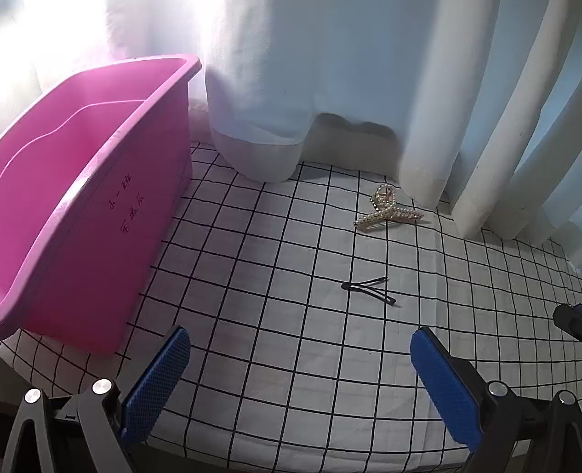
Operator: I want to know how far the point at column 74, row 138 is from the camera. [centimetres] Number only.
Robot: 33.7
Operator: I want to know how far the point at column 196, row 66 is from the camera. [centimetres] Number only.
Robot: 27.0
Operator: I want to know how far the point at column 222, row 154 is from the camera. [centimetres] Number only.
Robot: 42.7
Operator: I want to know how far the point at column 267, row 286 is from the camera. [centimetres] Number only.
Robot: 32.8
